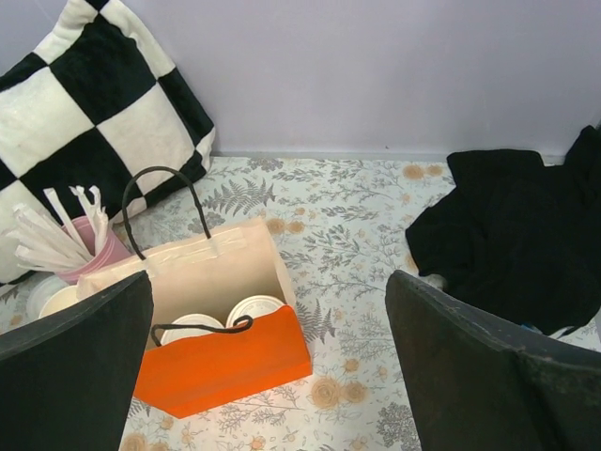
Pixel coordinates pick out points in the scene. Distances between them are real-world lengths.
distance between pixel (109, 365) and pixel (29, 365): 1.5 inches
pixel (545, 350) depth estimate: 3.1 inches
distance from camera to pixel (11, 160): 23.9 inches
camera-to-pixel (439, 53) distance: 26.6 inches
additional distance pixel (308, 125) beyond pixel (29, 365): 29.8 inches
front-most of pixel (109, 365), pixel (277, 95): pixel (109, 365)
